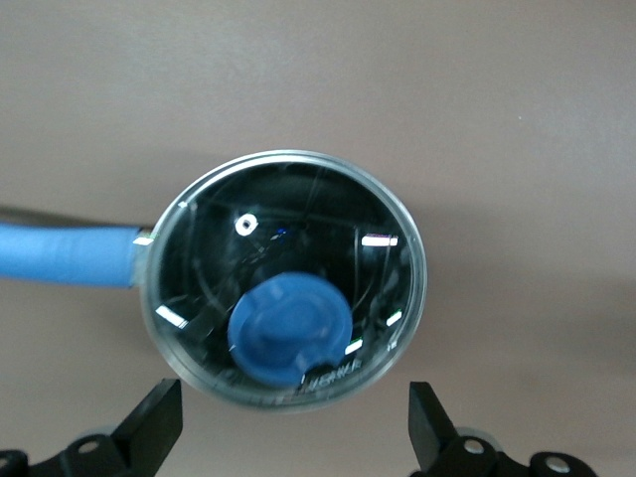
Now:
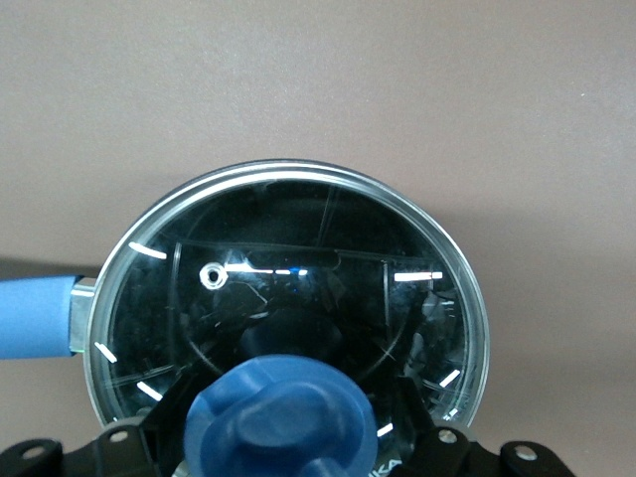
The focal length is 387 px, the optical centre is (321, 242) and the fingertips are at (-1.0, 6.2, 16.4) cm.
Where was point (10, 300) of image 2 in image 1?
[95, 243]
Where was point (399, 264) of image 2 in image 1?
[367, 230]
